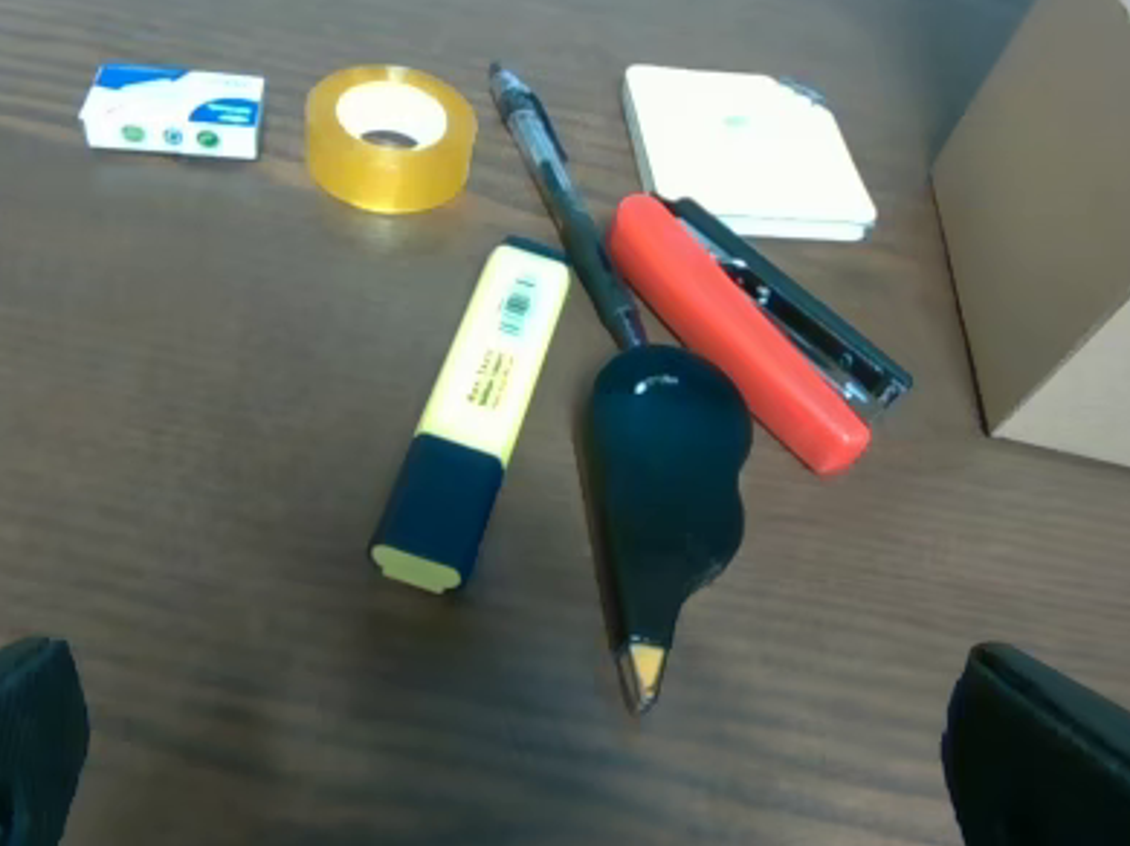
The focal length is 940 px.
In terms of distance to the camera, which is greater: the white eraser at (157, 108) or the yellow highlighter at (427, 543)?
The white eraser
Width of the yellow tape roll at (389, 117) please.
5 cm
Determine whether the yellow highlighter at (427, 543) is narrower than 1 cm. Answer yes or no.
No
